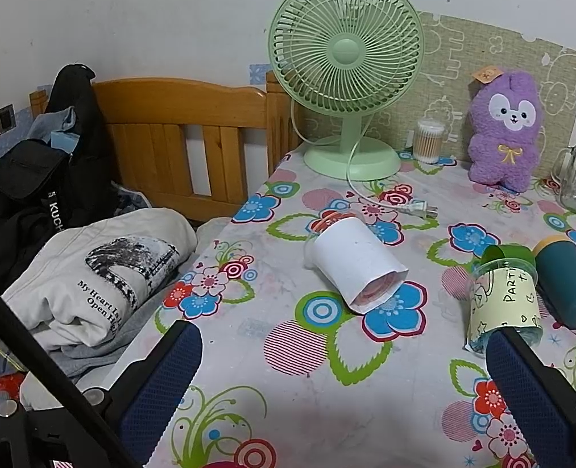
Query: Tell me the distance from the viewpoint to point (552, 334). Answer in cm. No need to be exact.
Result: 28
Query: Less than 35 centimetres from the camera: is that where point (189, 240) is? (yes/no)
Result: no
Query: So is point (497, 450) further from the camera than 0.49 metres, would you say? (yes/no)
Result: no
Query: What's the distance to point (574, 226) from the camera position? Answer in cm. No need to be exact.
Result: 44
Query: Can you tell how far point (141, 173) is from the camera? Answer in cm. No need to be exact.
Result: 91
